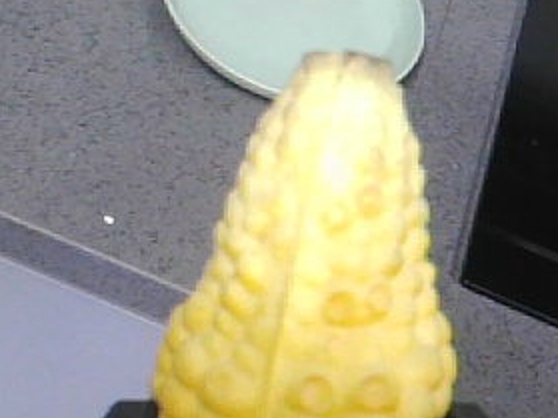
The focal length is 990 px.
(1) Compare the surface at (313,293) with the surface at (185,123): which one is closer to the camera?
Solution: The surface at (313,293), it seems.
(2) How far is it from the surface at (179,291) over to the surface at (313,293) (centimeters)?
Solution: About 46.5 cm, straight-line.
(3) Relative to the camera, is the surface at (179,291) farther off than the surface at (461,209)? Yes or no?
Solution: No.
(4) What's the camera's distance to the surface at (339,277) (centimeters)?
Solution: Roughly 10.3 cm.
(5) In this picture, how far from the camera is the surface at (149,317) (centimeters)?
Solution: Close to 59.7 cm.
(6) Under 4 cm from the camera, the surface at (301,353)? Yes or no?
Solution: No.
